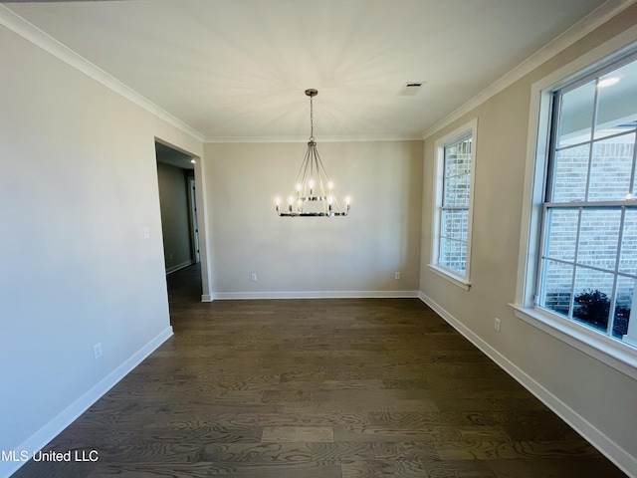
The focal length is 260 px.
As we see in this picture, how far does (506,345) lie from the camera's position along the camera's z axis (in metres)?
2.34

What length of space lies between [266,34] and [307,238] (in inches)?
114

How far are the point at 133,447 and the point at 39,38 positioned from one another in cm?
266

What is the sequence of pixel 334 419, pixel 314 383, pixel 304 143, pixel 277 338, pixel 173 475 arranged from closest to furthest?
pixel 173 475
pixel 334 419
pixel 314 383
pixel 277 338
pixel 304 143

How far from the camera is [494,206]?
2482mm

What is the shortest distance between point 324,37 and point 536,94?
1674mm

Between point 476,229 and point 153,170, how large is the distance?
3.56 m

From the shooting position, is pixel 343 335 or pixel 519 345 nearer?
pixel 519 345

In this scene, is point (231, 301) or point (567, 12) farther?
point (231, 301)

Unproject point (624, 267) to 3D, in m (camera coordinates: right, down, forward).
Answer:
(1.82, 0.17, 1.52)

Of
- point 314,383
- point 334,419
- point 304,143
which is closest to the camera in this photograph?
point 334,419

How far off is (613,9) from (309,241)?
359 centimetres

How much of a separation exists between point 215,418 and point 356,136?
3.84 m

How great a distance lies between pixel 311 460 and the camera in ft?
4.98

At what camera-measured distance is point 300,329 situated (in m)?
3.19

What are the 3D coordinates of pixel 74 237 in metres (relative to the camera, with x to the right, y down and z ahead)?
(-1.78, -0.01, 1.85)

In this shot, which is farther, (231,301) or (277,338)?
(231,301)

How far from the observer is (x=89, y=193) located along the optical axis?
198 centimetres

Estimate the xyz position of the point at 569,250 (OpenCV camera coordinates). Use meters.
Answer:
(1.83, 0.08, 1.86)

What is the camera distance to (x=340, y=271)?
4.30 m

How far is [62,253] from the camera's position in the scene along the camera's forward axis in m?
1.76

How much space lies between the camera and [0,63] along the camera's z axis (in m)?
1.44

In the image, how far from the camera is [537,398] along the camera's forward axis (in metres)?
1.98
